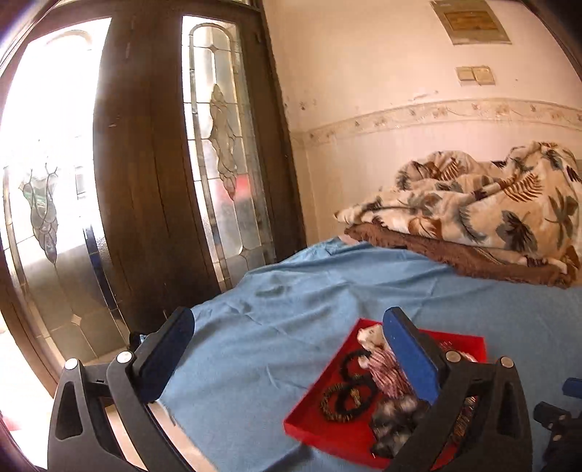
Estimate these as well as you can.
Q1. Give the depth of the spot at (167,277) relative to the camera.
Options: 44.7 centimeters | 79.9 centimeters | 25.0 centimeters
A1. 79.9 centimeters

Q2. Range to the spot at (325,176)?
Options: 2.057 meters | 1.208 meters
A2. 1.208 meters

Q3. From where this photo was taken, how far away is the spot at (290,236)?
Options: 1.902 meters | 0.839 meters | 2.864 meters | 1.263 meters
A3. 1.263 meters

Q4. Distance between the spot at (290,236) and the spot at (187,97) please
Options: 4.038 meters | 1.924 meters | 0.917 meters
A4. 0.917 meters

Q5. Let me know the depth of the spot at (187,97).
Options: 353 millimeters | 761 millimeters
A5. 761 millimeters

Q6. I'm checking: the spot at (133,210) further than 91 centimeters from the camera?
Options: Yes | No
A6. No

